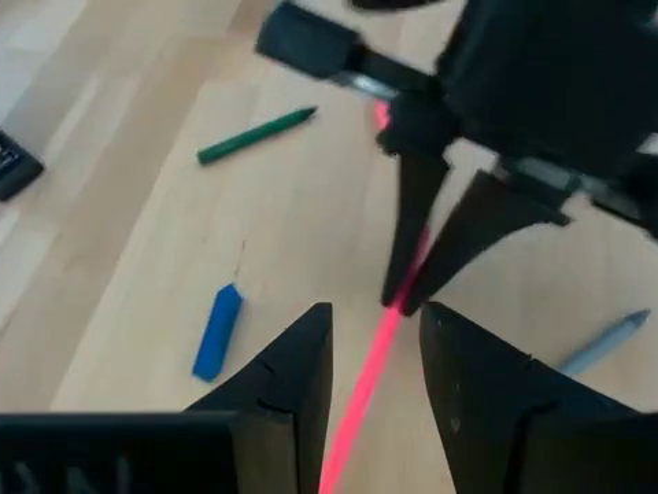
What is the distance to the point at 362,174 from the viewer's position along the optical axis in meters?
0.289

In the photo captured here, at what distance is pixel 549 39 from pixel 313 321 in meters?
0.093

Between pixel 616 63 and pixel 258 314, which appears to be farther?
pixel 258 314

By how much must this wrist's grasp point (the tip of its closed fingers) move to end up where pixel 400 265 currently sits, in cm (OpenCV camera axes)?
(2.0, -1.2, 8.5)

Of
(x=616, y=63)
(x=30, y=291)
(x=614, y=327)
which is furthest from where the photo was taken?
(x=30, y=291)

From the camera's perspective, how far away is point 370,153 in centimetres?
29.7

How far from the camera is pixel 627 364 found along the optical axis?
22.0cm

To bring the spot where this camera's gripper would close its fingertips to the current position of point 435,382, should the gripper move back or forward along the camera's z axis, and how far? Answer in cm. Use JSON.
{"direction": "back", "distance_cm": 2.0}

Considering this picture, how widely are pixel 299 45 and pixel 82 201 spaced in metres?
0.208

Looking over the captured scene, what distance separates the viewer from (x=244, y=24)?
1.228 ft

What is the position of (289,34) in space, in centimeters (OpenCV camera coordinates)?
(-1.4, -7.6, 15.9)

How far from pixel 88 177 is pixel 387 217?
20.5 centimetres

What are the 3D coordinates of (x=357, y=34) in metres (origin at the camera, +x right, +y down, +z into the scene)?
(0.010, -0.077, 0.161)

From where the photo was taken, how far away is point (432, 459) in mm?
206

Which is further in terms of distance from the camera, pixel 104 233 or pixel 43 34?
pixel 43 34

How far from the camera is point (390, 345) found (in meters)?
0.233

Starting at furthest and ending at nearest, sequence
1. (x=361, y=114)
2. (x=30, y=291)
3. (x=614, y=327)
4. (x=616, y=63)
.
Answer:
(x=361, y=114) → (x=30, y=291) → (x=614, y=327) → (x=616, y=63)

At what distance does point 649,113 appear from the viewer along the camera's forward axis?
111 millimetres

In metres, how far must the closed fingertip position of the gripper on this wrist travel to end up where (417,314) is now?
0.137

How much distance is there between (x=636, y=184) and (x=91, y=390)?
0.271 metres

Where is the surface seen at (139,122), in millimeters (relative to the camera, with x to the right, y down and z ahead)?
(-139, -91, 327)

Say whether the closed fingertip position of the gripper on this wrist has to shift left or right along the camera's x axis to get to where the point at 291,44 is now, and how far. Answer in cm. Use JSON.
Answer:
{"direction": "left", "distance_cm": 2.5}

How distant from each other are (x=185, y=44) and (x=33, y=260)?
208mm

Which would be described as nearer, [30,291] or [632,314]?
[632,314]

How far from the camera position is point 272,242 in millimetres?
270

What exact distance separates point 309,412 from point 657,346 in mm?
228

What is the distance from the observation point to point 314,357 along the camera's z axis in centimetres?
7.8
